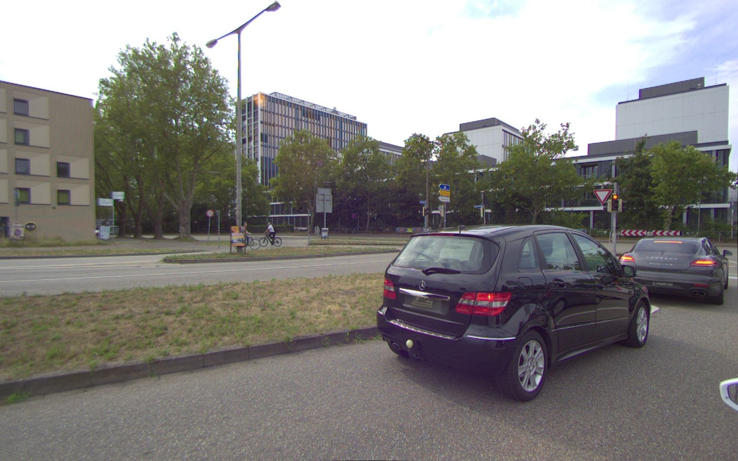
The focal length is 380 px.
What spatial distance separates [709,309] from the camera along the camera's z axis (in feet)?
23.9

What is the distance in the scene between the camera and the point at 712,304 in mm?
7819

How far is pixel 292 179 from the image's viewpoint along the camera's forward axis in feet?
205

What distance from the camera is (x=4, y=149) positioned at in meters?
36.0

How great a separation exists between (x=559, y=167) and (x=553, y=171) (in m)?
0.94

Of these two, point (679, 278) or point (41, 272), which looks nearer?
point (679, 278)

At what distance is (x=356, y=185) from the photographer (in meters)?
55.3

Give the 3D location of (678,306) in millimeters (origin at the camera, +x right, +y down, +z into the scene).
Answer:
(6090, 1401, 7500)

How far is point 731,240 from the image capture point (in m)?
31.8

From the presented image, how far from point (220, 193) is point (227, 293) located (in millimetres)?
70269

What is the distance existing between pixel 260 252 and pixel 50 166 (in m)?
36.3

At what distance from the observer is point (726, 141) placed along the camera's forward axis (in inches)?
1855

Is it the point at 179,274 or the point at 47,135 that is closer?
the point at 179,274

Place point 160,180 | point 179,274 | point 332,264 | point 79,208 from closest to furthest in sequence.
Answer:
1. point 179,274
2. point 332,264
3. point 79,208
4. point 160,180

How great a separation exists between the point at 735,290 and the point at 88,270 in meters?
17.1

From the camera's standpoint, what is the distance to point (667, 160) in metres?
33.6

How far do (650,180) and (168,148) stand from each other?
51040 millimetres

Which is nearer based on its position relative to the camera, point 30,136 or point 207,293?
point 207,293

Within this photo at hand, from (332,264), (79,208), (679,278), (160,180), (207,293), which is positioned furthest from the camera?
(160,180)

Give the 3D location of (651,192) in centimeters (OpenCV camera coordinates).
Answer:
(2706, -383, 3666)

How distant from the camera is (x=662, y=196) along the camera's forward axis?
35429mm

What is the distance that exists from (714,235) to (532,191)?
56.1 feet

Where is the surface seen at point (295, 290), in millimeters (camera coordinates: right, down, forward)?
(-1447, 1035, 7124)
